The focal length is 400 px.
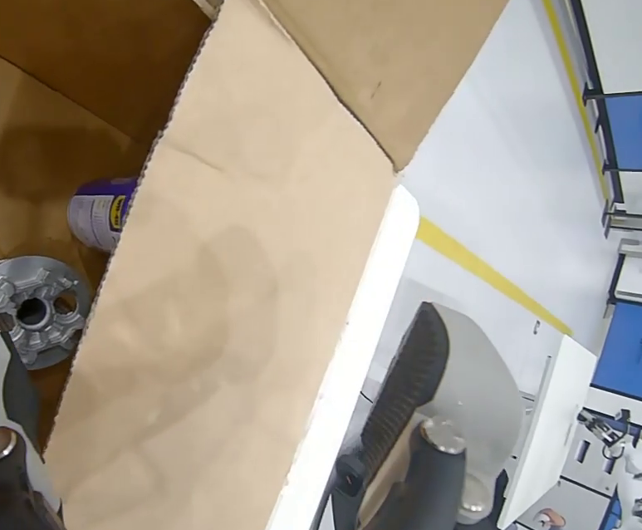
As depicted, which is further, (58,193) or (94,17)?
(58,193)

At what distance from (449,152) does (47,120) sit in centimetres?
190.5

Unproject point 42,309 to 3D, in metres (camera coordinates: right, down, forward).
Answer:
(-0.165, 0.028, 0.208)

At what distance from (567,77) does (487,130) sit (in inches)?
52.08

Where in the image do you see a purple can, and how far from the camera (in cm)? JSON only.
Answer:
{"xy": [103, 213], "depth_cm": 19.6}

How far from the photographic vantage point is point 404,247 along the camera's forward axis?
57.6 cm

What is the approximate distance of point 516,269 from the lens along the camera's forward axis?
2890 millimetres

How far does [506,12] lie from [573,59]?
3.874 feet

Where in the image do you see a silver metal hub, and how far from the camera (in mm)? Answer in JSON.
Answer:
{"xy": [29, 304], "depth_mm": 207}

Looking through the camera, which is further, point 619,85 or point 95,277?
point 619,85

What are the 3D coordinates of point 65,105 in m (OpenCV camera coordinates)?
(-0.156, -0.098, 0.222)

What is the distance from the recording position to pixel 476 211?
7.422ft

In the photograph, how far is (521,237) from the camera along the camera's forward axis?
9.404ft

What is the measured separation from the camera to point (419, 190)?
1.79 metres

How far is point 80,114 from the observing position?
230 millimetres

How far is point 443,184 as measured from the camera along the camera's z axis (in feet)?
6.38

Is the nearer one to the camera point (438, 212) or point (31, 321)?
point (31, 321)

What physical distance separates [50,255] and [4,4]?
140 mm

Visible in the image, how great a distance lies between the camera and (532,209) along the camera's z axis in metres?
2.95
